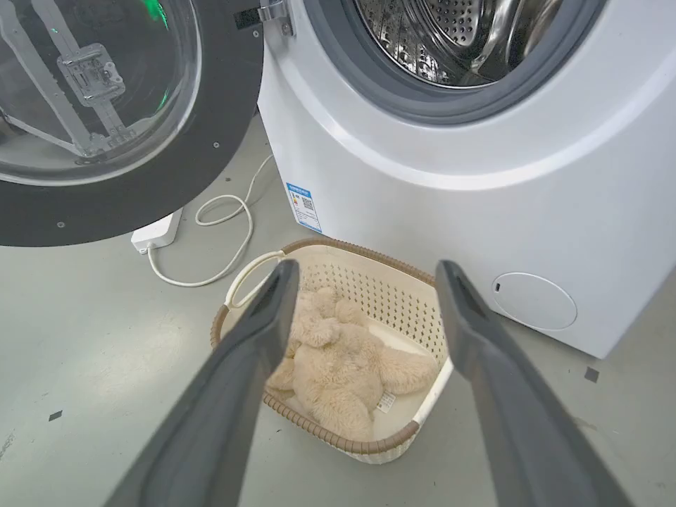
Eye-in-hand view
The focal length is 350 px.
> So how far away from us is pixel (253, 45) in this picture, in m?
0.456 m.
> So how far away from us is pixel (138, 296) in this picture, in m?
0.757 m.
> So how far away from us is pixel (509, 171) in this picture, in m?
0.385 m.
